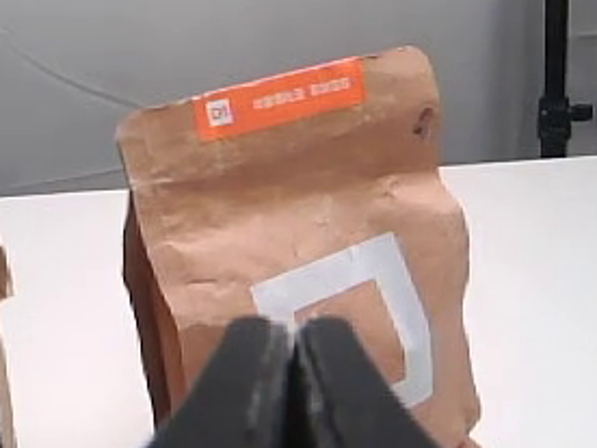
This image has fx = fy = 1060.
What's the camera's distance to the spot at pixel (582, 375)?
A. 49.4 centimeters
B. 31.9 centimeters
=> A
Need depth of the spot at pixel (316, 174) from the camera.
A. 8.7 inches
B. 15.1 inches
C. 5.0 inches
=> B
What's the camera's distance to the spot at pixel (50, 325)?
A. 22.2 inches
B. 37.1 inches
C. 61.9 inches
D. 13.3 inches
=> A
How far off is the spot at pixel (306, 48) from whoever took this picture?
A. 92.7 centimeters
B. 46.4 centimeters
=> A
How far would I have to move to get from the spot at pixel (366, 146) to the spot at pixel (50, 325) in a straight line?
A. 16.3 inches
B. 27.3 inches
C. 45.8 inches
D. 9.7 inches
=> D
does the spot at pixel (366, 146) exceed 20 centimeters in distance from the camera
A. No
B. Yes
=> B
